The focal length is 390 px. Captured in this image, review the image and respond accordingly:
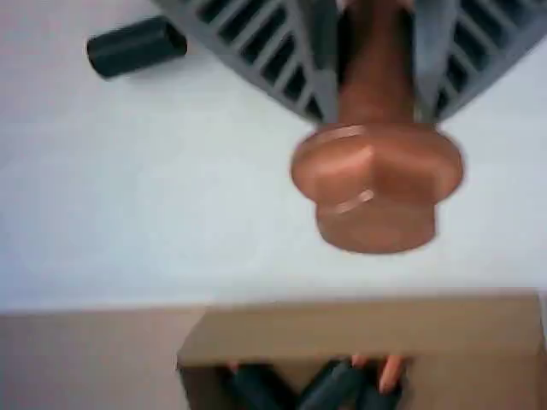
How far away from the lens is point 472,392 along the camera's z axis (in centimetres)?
28.7

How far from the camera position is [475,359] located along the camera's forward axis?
0.966 ft

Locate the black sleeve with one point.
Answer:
(137, 48)

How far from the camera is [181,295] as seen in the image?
301 mm

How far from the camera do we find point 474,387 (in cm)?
28.9

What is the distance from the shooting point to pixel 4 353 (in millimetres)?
266

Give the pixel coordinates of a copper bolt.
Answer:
[377, 153]

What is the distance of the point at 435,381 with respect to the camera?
11.36 inches

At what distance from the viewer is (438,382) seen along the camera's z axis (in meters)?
0.289

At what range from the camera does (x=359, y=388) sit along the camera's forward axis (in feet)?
0.900
